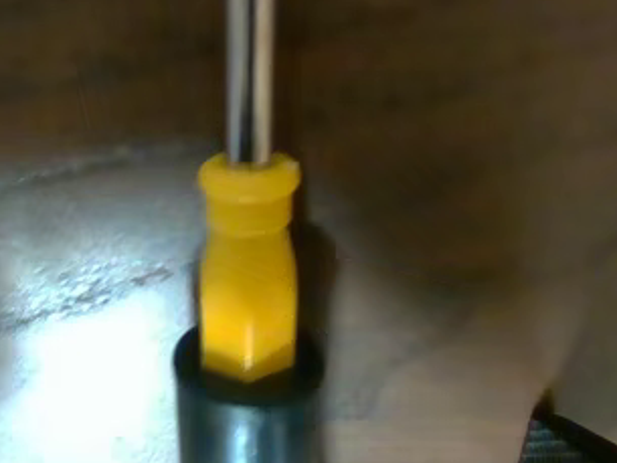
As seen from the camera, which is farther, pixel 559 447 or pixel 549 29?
pixel 559 447

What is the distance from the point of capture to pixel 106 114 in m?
0.072

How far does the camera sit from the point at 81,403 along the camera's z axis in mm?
89

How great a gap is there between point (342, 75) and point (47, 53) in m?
0.032

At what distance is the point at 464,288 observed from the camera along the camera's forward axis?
88 mm

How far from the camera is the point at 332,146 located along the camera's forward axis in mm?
77

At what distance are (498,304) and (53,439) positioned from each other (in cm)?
6.5

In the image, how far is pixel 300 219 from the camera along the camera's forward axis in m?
0.080

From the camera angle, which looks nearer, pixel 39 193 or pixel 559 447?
pixel 39 193

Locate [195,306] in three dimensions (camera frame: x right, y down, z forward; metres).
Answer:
(-0.015, 0.010, 0.084)

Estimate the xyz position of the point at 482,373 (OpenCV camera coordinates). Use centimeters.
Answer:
(2.3, 1.9, 9.4)

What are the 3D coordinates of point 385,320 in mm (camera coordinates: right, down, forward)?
(10, 12, 88)

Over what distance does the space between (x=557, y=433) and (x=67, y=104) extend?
78 millimetres

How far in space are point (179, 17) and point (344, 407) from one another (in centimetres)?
5.7

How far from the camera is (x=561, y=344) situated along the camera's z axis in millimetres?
93

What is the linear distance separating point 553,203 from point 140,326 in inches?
2.10

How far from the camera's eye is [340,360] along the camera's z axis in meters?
0.090

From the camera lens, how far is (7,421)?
0.293ft

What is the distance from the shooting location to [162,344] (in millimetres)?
87

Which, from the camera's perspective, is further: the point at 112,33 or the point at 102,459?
the point at 102,459

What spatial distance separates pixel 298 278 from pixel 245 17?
0.033 meters
